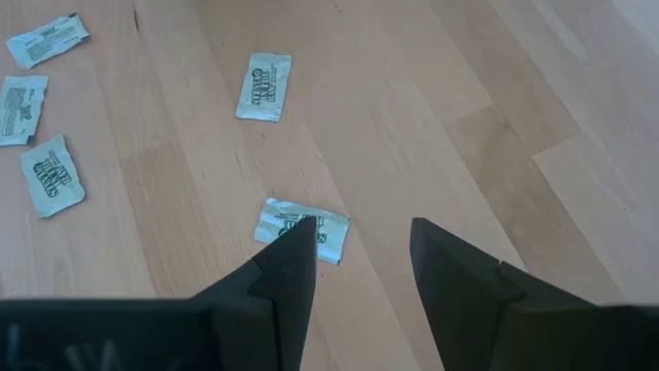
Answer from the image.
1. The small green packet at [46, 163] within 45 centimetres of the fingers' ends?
yes
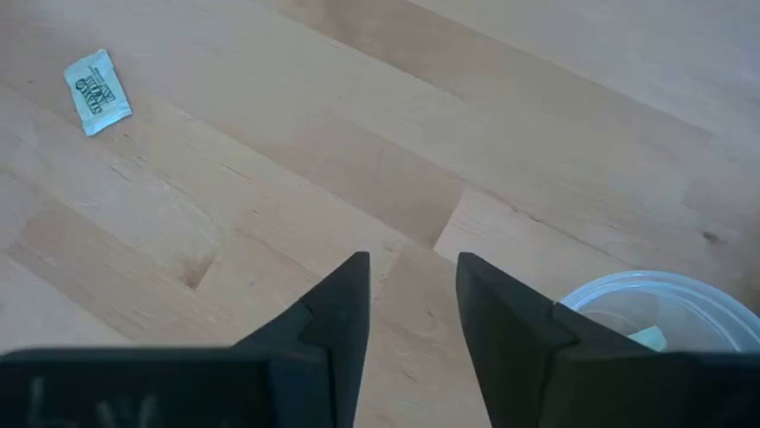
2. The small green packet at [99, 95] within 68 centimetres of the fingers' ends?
yes
